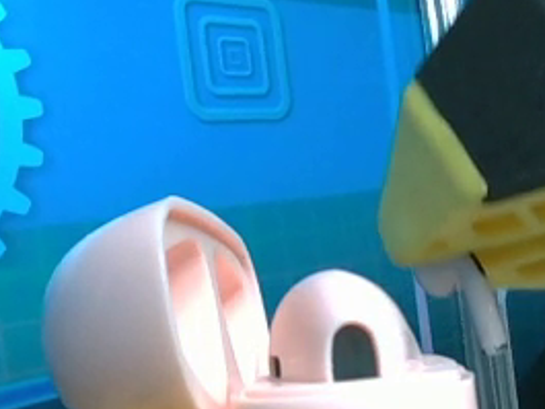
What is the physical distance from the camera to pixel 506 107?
0.154m

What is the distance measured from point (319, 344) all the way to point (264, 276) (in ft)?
2.134

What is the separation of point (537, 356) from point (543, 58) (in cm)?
75.2

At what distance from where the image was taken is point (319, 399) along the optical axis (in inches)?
2.57

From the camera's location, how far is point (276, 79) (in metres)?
0.751

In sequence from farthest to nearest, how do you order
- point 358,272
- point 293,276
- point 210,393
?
point 358,272 → point 293,276 → point 210,393

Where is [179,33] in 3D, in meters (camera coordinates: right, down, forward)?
(-0.076, -0.144, 0.691)

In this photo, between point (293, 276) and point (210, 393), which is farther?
point (293, 276)

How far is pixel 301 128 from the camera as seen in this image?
763mm

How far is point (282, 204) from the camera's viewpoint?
0.741 metres

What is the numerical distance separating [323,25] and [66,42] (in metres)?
0.271

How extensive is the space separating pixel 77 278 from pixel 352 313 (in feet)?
0.098

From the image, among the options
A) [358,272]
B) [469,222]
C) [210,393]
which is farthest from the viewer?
[358,272]

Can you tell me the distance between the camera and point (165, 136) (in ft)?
2.205

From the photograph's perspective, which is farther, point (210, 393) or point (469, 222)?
point (469, 222)

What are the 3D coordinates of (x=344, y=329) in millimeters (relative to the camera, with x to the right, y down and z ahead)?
(7, 11, 71)

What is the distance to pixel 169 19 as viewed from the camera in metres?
0.687

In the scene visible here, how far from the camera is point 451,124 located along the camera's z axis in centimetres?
16.2

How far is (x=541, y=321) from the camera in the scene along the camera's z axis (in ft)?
2.730

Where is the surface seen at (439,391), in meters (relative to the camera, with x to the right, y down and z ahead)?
(0.014, 0.016, 0.067)

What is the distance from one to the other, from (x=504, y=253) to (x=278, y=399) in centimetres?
12.5

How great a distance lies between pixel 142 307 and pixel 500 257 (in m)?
0.121
